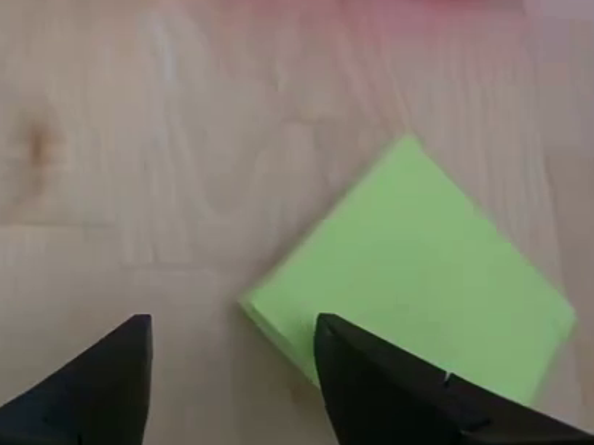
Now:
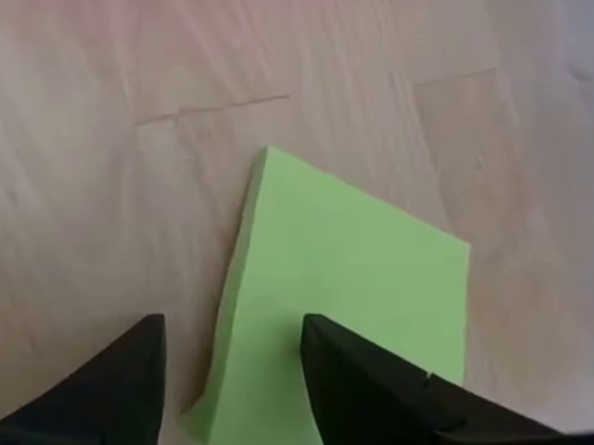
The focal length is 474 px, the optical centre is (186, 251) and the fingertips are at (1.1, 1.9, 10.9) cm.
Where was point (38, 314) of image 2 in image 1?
[165, 237]
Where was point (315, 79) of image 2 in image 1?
[447, 119]
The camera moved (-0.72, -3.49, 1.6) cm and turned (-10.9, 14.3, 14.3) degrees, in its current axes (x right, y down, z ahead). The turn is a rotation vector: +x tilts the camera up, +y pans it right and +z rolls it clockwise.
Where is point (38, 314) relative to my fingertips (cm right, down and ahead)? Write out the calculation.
Same point in image 1: (165, 237)
Lens distortion: small
With the camera's turn undone = (165, 237) rotated by (10.9, -14.3, -14.3) degrees = (27, 164)
Parallax in y = 164 − 314 = -150 px
Pixels from centre = 164 − 251 = -87 px
Depth = (focal length × move down − pixels from centre × move ahead) / parallax = (474 × (-3.49) − (-87) × 1.6) / (-150) = (-1654.26 − (-139.2)) / (-150) = -1515.06 / (-150) = 10.1 cm
Right of the camera = (x − centre x) × depth / focal length = (38 − 186) × 10.1 / 474 = -3.2 cm
Down from the camera = (y − centre y) × depth / focal length = (314 − 251) × 10.1 / 474 = 1.3 cm
Offset = (right, down, depth) − fingertips = (-3.2, 1.3, 10.1) − (1.1, 1.9, 10.9) = (-4.3, -0.6, -0.8) cm
Between the fingers? maybe
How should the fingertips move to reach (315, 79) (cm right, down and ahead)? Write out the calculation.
Same point in image 1: (447, 119)
Lens distortion: small
With the camera's turn undone = (447, 119) rotated by (10.9, -14.3, -14.3) degrees = (275, -14)
Parallax in y = -14 − 79 = -93 px
Pixels from centre = -14 − 251 = -265 px
Depth = (focal length × move down − pixels from centre × move ahead) / parallax = (474 × (-3.49) − (-265) × 1.6) / (-93) = (-1654.26 − (-424)) / (-93) = -1230.26 / (-93) = 13.2 cm
Right of the camera = (x − centre x) × depth / focal length = (315 − 186) × 13.2 / 474 = 3.6 cm
Down from the camera = (y − centre y) × depth / focal length = (79 − 251) × 13.2 / 474 = -4.8 cm
Offset = (right, down, depth) − fingertips = (3.6, -4.8, 13.2) − (1.1, 1.9, 10.9) = (2.5, -6.7, 2.3) cm
Between the fingers? no
